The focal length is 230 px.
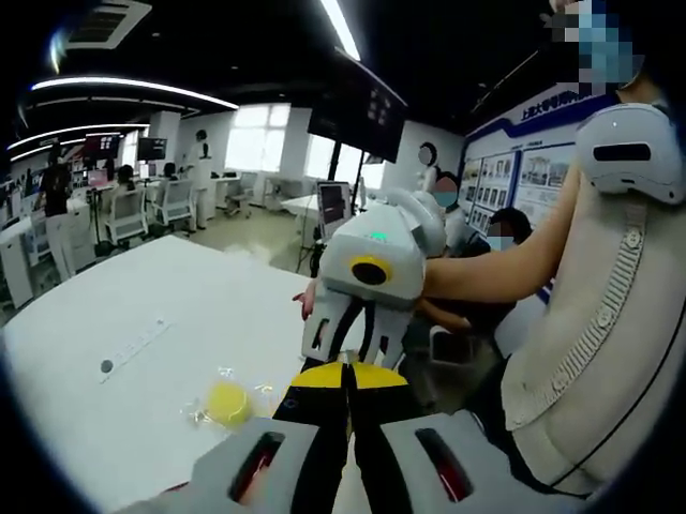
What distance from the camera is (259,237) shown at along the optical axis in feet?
11.31

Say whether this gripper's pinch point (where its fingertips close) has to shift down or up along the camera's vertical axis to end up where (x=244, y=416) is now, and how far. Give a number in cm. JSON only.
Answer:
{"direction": "down", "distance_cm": 22.0}

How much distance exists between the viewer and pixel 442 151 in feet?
13.30

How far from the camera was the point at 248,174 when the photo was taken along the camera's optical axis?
14.154 ft

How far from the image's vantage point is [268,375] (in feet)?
1.34

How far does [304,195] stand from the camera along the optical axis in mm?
4770

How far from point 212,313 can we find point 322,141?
4.87 metres

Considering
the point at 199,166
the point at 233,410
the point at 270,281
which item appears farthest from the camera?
the point at 199,166

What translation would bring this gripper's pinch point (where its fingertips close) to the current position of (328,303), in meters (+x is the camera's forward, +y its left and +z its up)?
(0.054, 0.012, 0.013)

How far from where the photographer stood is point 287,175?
488.8 centimetres

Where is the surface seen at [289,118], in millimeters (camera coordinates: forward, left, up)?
(4475, 1332, 3232)

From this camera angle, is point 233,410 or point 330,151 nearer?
point 233,410

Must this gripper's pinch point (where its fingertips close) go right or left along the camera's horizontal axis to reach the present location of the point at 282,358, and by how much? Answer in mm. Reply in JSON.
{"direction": "left", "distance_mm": 143}

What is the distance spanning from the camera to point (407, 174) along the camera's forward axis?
435.8 centimetres

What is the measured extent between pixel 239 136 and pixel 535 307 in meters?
6.38

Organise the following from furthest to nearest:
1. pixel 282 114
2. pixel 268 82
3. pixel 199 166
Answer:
pixel 282 114, pixel 268 82, pixel 199 166

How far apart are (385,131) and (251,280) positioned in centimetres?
85.4

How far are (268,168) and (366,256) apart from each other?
18.069ft

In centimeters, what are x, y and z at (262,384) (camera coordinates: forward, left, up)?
(37.9, 16.9, -25.5)

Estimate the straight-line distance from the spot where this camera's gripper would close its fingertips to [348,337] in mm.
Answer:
476

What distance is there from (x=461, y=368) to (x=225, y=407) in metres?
1.22

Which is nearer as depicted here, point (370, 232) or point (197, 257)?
point (370, 232)

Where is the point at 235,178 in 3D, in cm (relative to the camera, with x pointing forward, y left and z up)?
(422.4, 238.1, 167.7)

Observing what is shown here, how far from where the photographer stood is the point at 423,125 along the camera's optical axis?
395.7cm

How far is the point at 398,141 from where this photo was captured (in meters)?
1.04

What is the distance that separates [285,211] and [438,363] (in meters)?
4.77

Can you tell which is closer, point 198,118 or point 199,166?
point 199,166
